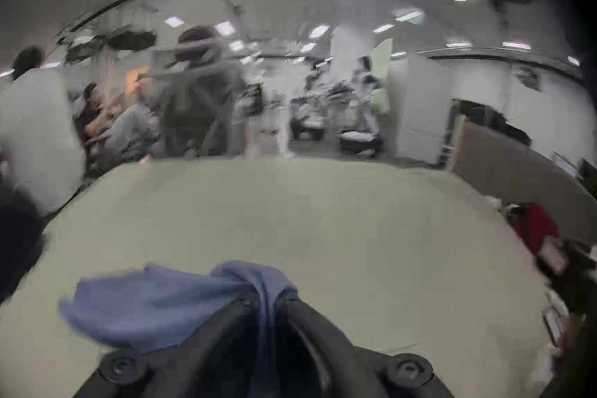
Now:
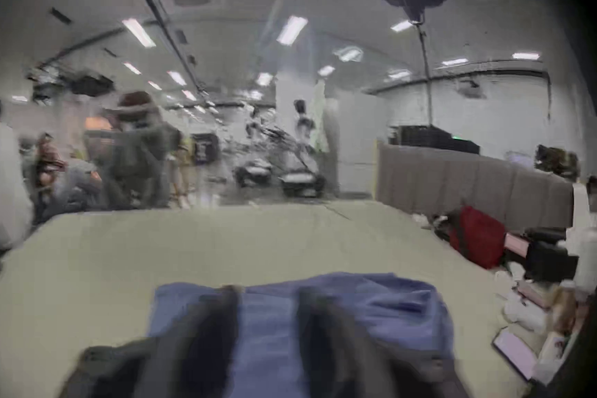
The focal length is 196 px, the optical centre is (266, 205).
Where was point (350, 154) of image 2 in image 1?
[412, 121]
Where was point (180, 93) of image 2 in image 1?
[228, 44]
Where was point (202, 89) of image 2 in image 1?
[252, 40]
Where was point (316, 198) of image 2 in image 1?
[375, 159]
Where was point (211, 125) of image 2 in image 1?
[260, 76]
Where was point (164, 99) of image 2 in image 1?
hidden
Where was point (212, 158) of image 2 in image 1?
[261, 109]
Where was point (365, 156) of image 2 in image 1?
[426, 125]
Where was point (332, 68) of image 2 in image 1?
[388, 27]
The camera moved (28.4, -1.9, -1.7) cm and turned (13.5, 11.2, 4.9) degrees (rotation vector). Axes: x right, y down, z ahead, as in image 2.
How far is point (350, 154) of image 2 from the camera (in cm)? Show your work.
Match in image 1: (412, 121)
Lens distortion: too large to triangulate
Depth by eye ~ 300.8 cm
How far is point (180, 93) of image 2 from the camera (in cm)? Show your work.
Match in image 1: (228, 44)
Lens distortion: too large to triangulate
Depth by eye ~ 628.8 cm
